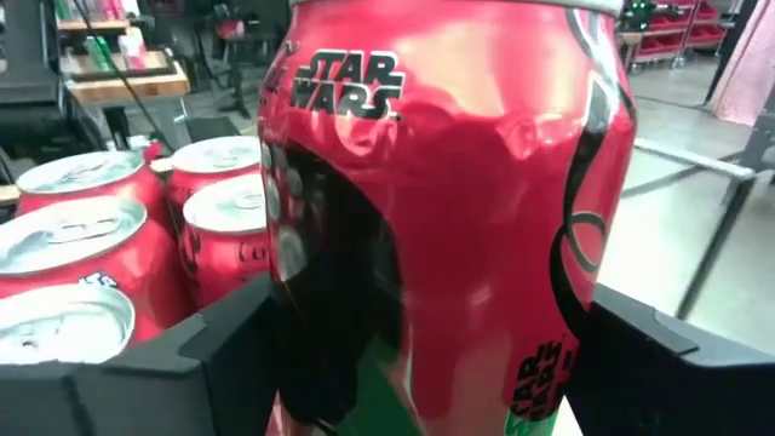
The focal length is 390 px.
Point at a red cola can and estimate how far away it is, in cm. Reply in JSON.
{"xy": [448, 113], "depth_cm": 5.3}
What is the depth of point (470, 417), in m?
0.069
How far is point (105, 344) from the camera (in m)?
0.109
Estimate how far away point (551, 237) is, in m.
0.061
